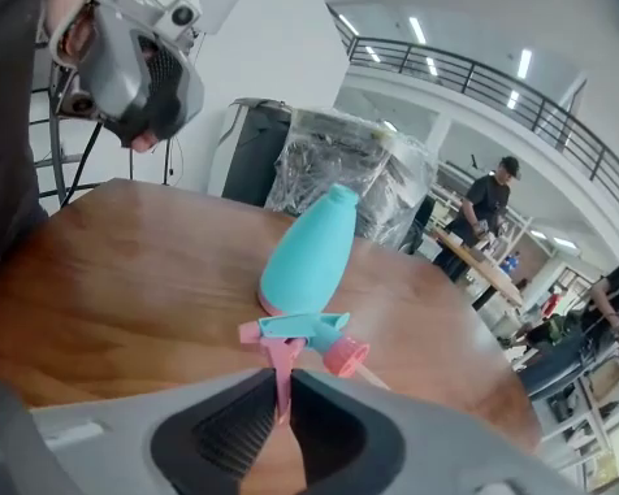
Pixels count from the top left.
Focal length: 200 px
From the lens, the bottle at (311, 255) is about 165 millimetres away.
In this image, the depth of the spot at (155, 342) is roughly 123 millimetres.
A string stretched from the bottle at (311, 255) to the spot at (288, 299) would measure 51 millimetres.
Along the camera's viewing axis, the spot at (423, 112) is 3188 millimetres out.
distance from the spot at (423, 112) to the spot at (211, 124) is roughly 3852 millimetres
